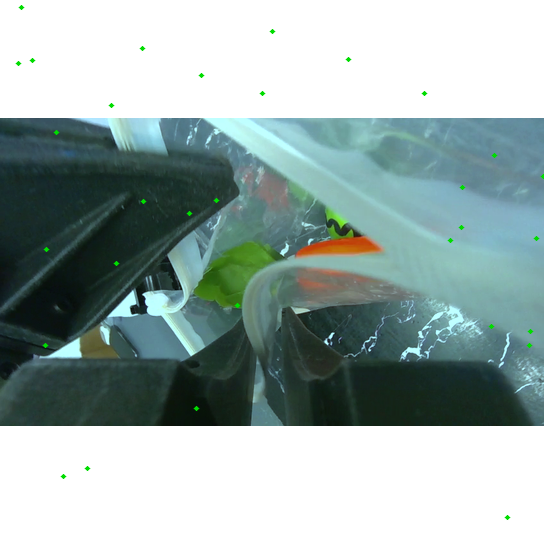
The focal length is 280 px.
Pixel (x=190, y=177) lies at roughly 89 mm from the camera.
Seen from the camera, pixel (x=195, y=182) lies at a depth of 91 mm.
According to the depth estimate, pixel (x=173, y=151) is 90 mm from the camera.
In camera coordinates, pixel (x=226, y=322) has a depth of 500 mm.
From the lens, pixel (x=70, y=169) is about 70 mm away.
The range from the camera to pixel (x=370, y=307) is 331 mm.
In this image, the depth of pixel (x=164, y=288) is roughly 410 mm.
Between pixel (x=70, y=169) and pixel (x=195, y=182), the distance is 33 mm.
